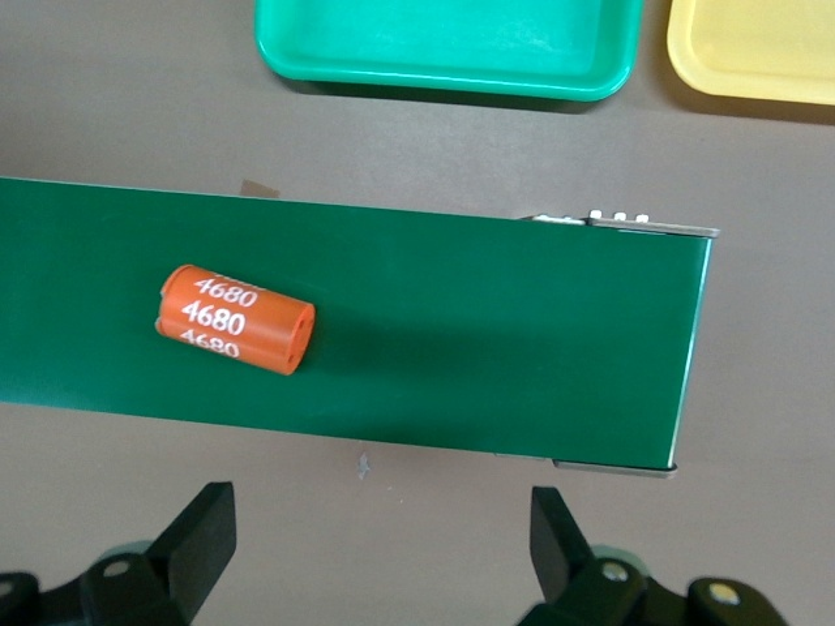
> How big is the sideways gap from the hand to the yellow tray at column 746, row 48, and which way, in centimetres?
Right by 23.6 cm.
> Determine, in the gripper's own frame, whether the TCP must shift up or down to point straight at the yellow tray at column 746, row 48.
Up.
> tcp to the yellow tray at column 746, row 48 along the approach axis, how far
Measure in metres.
0.203 m.
